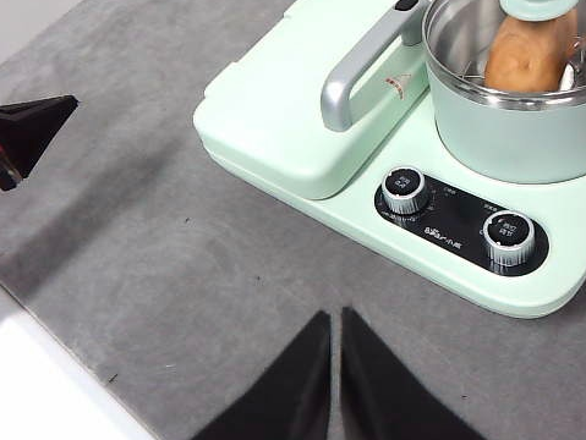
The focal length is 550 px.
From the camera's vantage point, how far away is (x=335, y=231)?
0.49 metres

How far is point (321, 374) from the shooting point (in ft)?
0.32

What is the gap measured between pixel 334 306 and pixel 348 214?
7.8 cm

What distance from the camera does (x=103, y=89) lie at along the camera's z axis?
0.72 metres

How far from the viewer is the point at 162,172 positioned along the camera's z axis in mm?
602

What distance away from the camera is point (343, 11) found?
515 mm

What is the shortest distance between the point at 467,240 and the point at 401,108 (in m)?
0.13

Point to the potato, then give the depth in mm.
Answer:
(526,53), 359 mm

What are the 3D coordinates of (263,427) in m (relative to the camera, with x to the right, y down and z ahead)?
(-0.004, 0.029, 0.078)

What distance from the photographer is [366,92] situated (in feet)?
1.43

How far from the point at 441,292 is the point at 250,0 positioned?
50.2 cm

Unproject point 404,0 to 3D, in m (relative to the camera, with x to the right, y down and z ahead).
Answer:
(0.091, -0.181, 0.443)

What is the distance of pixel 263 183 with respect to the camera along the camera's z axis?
1.572 feet

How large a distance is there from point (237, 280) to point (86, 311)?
0.15 m

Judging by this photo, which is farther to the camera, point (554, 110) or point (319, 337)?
point (554, 110)

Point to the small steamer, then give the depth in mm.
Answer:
(542, 117), 335 mm

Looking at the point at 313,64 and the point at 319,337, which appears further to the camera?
the point at 313,64

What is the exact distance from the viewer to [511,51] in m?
0.36

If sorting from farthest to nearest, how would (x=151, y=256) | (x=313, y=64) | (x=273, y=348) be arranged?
(x=151, y=256) → (x=313, y=64) → (x=273, y=348)

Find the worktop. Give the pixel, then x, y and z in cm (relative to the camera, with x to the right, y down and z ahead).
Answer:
(152, 236), at (-13.7, 1.6, 55.4)
